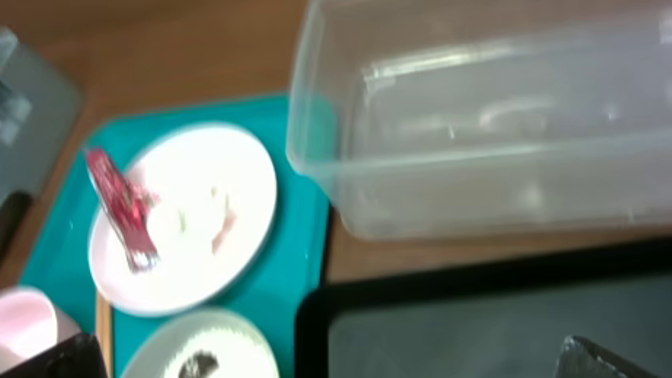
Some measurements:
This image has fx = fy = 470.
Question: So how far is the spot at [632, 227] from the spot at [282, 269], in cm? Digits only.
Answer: 25.0

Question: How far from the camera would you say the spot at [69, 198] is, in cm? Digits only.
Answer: 49.1

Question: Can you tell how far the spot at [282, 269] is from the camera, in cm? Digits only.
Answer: 37.8

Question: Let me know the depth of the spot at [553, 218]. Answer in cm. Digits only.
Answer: 32.9

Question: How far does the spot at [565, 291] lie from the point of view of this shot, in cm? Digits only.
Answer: 30.4

